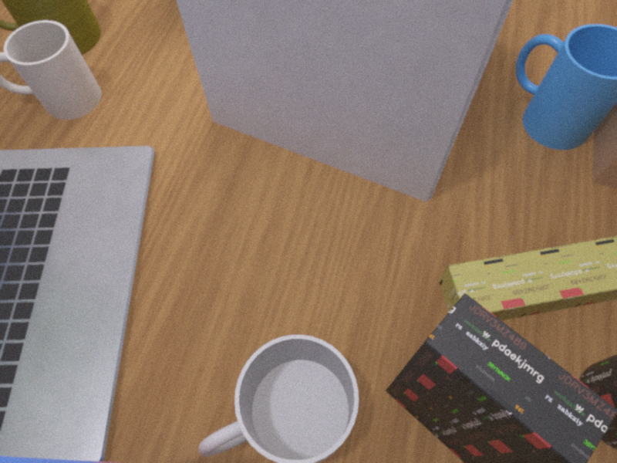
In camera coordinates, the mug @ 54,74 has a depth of 49.4 centimetres.
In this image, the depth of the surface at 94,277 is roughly 44.2 centimetres.
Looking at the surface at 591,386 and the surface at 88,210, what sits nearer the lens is the surface at 591,386.
